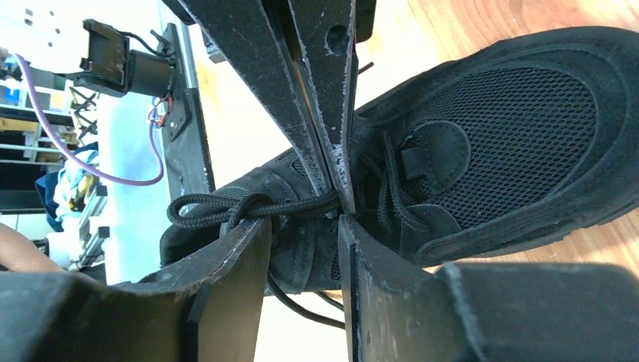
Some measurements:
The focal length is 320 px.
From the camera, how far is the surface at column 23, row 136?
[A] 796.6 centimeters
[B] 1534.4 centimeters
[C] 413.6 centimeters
C
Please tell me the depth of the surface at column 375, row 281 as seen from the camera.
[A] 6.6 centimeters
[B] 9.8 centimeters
A
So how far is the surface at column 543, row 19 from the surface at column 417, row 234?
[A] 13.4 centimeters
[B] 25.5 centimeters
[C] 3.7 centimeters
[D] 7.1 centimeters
A
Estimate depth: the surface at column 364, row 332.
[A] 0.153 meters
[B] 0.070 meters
B
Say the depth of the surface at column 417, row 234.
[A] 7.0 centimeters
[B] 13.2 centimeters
B
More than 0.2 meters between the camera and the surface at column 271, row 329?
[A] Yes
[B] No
A
